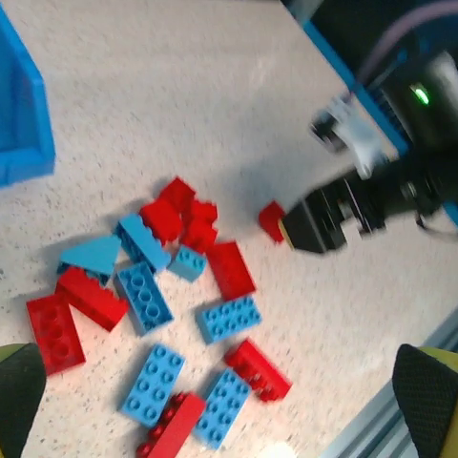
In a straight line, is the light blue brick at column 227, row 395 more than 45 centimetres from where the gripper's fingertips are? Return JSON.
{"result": false}
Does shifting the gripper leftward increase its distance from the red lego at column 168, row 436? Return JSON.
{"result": false}
